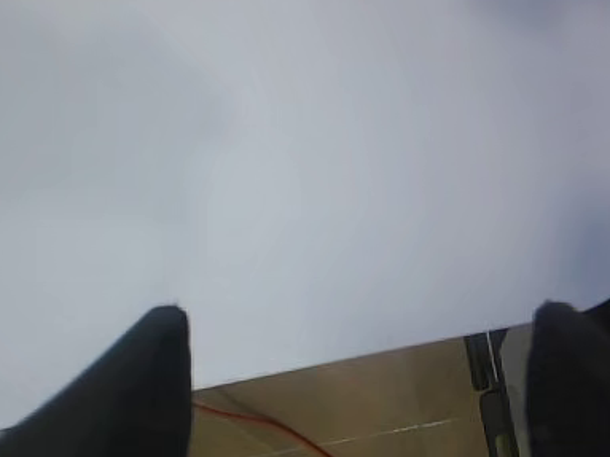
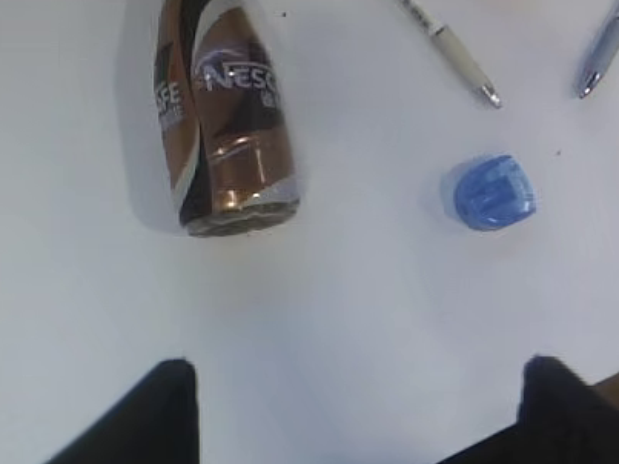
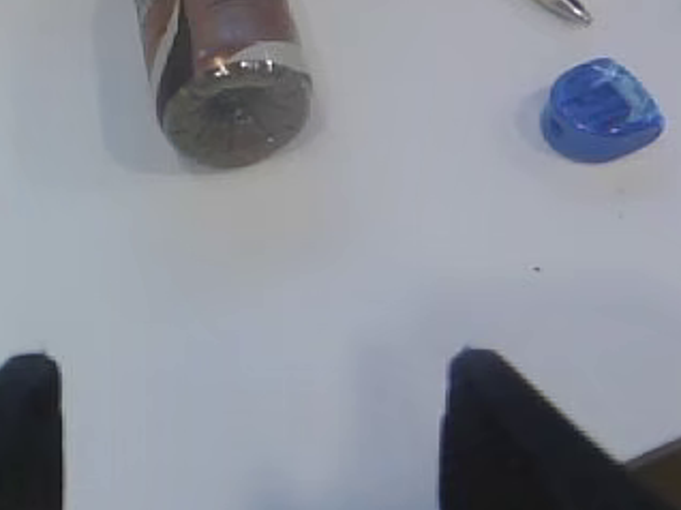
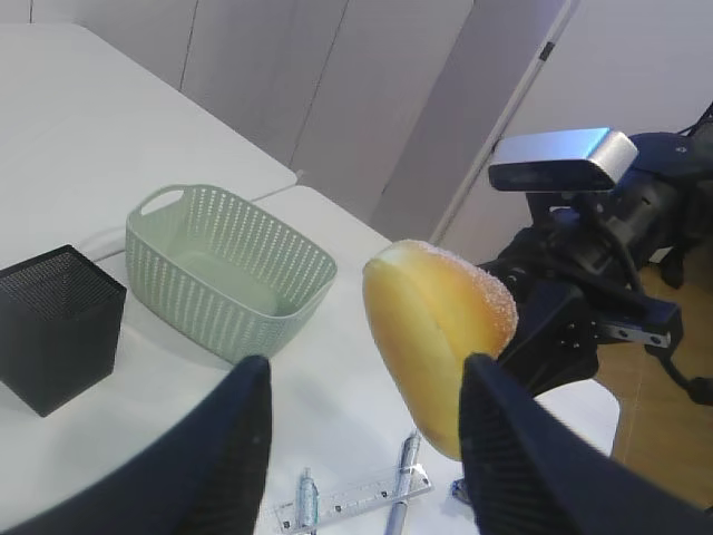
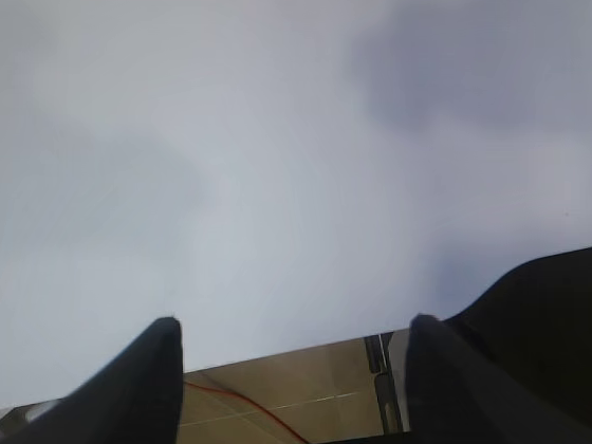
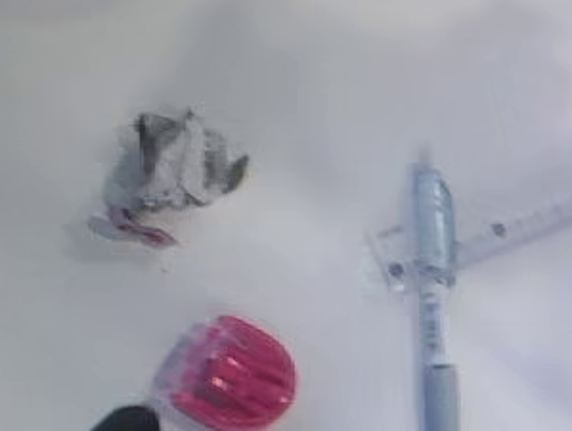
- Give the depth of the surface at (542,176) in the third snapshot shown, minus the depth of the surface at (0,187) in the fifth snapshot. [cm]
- 10.1 centimetres.
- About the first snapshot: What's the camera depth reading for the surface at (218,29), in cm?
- 29.2 centimetres.
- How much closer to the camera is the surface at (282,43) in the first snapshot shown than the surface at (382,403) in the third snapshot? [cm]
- 6.8 centimetres.
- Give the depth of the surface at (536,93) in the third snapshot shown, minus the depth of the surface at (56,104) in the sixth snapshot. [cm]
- 6.1 centimetres.
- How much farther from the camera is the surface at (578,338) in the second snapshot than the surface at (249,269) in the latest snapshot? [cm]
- 5.5 centimetres.
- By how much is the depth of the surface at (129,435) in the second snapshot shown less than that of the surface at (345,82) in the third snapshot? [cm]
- 32.8 centimetres.
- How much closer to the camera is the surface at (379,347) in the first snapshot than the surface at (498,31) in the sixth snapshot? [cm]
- 11.9 centimetres.
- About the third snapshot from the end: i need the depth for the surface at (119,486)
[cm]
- 7.1 centimetres.
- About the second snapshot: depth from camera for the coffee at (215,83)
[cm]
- 33.5 centimetres.
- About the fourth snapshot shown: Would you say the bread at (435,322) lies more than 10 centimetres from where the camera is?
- Yes.
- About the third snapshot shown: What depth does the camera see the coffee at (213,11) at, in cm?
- 36.0 centimetres.
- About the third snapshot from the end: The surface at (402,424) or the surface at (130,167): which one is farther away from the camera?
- The surface at (130,167).
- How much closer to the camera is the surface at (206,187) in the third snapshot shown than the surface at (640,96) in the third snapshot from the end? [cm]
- 85.6 centimetres.
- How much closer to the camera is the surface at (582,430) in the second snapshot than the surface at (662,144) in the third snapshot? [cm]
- 32.7 centimetres.
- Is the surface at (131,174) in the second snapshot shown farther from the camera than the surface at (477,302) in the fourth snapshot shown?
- Yes.
